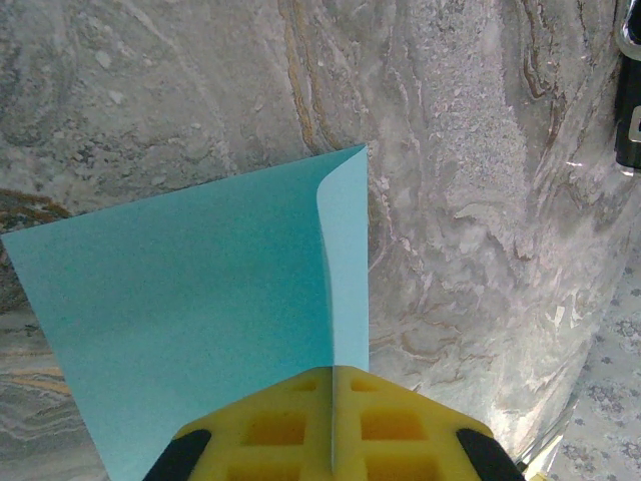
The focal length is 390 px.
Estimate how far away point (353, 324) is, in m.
0.155
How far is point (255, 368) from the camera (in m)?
0.125
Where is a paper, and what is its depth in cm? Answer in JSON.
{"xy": [181, 301], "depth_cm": 10.1}
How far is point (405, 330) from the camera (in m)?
0.186
